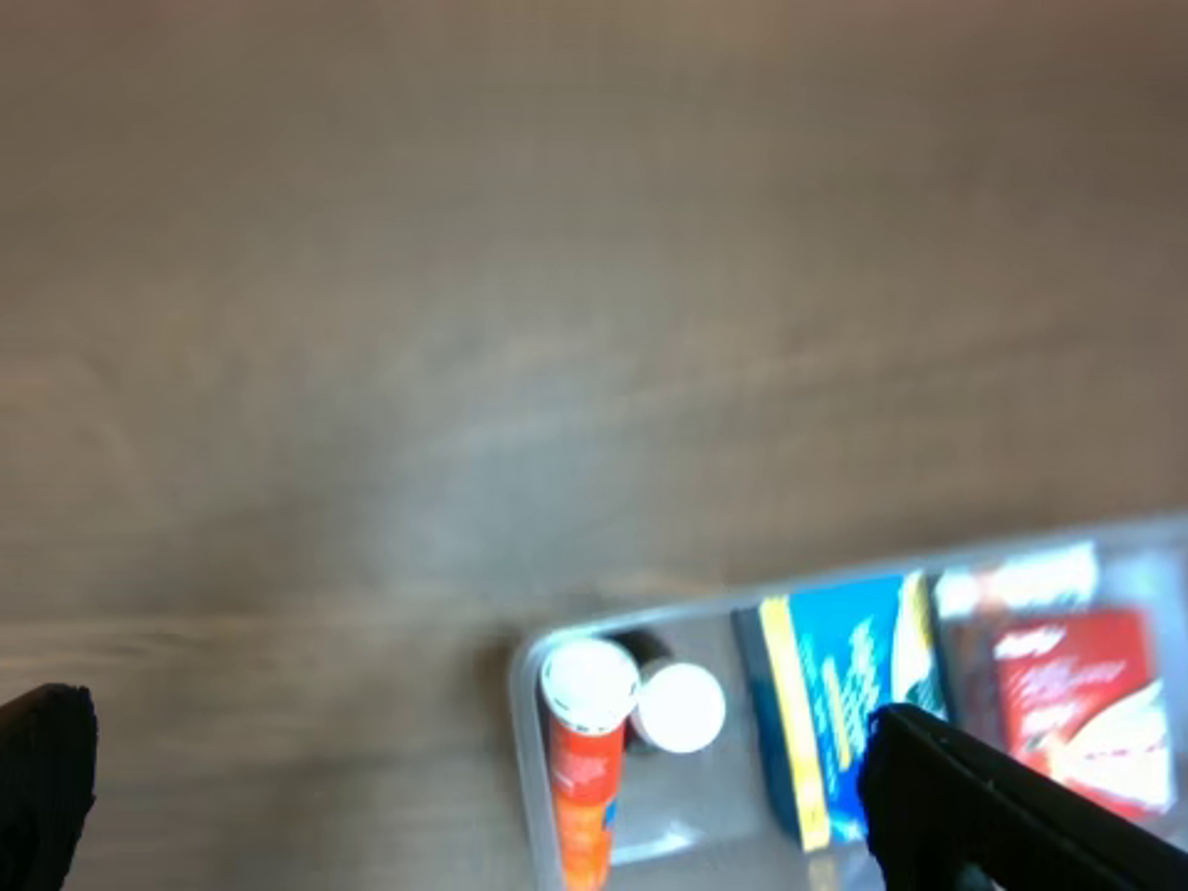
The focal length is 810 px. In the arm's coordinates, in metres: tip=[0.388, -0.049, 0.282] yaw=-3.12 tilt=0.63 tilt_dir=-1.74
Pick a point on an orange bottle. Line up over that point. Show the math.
Orange bottle: pixel (590, 669)
Where the gripper would land: (389, 615)
Gap right in the image ≈ 0.066 m
Gap up in the image ≈ -0.013 m
Image right, in the arm's axes = (cos(yaw), sin(yaw)) = (cos(-3.12), sin(-3.12)) = (-1.000, -0.022)
Image up, in the arm's axes = (-sin(yaw), cos(yaw)) = (0.022, -1.000)
Move = gap right × image right + gap up × image up = 0.066 × (-1.000, -0.022) + (-0.013) × (0.022, -1.000) = (-0.066, 0.012) m
New position = tip + move = (0.388, -0.049) + (-0.066, 0.012) = (0.322, -0.037) m
Distance to move = √((-0.066)² + 0.012²) = 0.067 m
Lined up already (within 0.02 m)? 0.067 ≥ 0.02, so no
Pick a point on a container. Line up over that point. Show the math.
Container: pixel (701, 840)
Where the gripper would land: (389, 615)
Gap right in the image ≈ 0.152 m
Gap up in the image ≈ -0.106 m
Image right, in the arm's axes = (cos(yaw), sin(yaw)) = (cos(-3.12), sin(-3.12)) = (-1.000, -0.022)
Image up, in the arm's axes = (-sin(yaw), cos(yaw)) = (0.022, -1.000)
Move = gap right × image right + gap up × image up = 0.152 × (-1.000, -0.022) + (-0.106) × (0.022, -1.000) = (-0.154, 0.103) m
New position = tip + move = (0.388, -0.049) + (-0.154, 0.103) = (0.234, 0.054) m
Distance to move = √((-0.154)² + 0.103²) = 0.185 m
Lined up already (within 0.02 m)? 0.185 ≥ 0.02, so no
